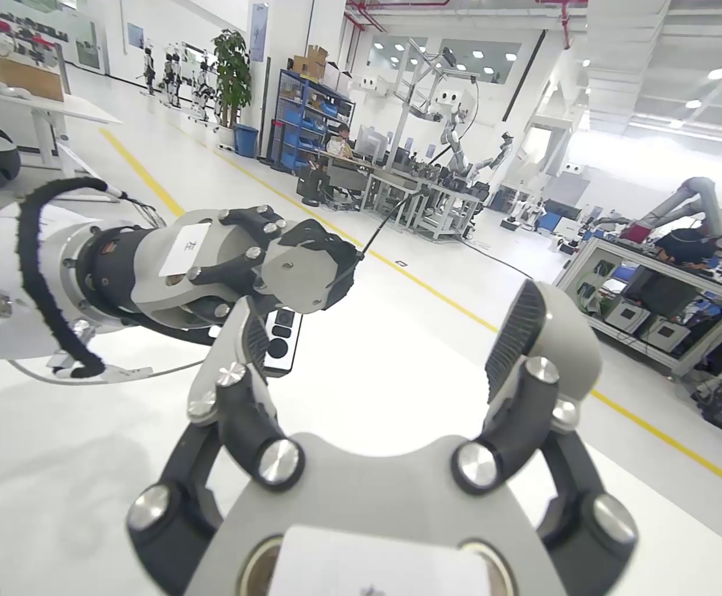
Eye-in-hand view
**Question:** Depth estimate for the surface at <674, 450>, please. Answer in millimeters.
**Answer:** About 1503 mm.

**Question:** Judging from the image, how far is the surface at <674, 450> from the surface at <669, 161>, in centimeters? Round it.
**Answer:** About 552 cm.

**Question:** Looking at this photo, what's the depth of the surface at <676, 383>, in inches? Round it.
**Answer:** About 86 in.

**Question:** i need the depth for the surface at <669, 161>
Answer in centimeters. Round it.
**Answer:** About 403 cm.

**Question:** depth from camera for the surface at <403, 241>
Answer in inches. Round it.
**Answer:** About 138 in.

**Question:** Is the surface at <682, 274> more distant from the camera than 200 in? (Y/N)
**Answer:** N.

